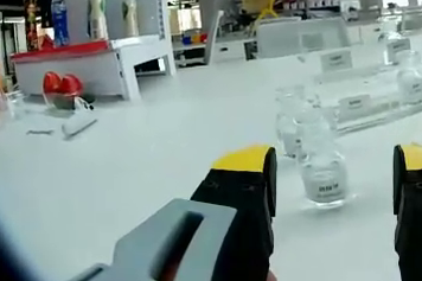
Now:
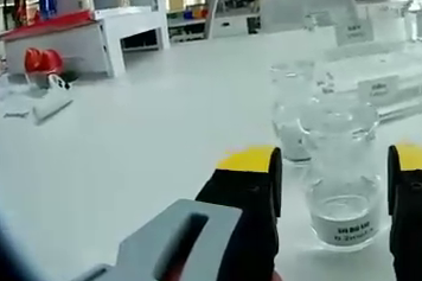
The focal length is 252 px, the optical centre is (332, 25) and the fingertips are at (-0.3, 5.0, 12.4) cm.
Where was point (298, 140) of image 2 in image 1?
[295, 141]
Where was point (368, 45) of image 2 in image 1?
[347, 71]
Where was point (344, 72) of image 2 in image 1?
[328, 93]
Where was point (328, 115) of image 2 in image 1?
[317, 125]
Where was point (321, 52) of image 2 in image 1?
[310, 78]
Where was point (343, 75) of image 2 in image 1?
[327, 94]
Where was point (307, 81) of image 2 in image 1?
[300, 99]
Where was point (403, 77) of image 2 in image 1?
[377, 95]
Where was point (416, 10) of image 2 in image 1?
[387, 39]
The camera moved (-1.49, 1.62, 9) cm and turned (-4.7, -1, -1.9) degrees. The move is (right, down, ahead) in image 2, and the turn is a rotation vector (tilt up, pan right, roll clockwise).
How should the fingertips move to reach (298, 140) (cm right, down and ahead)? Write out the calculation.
Same point in image 1: (295, 141)
Lens distortion: too large to triangulate
Depth ≈ 18.9 cm
Right of the camera ≈ -2.8 cm
Down from the camera ≈ 9.4 cm
Offset = (right, down, depth) − fingertips = (-2.8, 9.4, 18.9) − (-0.3, 5.0, 12.4) = (-2.5, 4.4, 6.5) cm
If I closed now, would that point be between the fingertips? no
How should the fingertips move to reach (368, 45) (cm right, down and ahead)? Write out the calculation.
Same point in image 1: (347, 71)
Lens distortion: small
Corrected for the turn = (347, 71) rotated by (4.7, 1, 1.9) degrees = (350, 50)
Shift in x = 350 − 368 = -18 px
Pixels from centre = 350 − 332 = 18 px
Depth = (focal length × move right − pixels from centre × move ahead) ÷ shift = (252 × (-1.49) − 18 × 9) ÷ (-18) = (-375.48 − 162) ÷ (-18) = -537.48 ÷ (-18) = 29.9 cm
Right of the camera = (x − centre x) × depth ÷ focal length = (368 − 332) × 29.9 ÷ 252 = 4.3 cm
Down from the camera = (y − centre y) × depth ÷ focal length = (45 − 25) × 29.9 ÷ 252 = 2.4 cm
Offset = (right, down, depth) − fingertips = (4.3, 2.4, 29.9) − (-0.3, 5.0, 12.4) = (4.6, -2.6, 17.5) cm
If I closed now, would that point be between the fingertips? no
